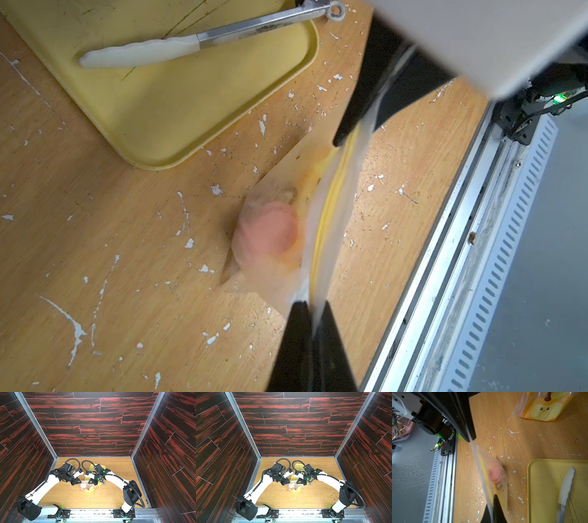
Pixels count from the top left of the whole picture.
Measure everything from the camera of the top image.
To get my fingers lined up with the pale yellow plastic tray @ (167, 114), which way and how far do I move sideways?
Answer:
Left 125 millimeters.
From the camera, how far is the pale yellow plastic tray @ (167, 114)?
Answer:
253 millimeters.
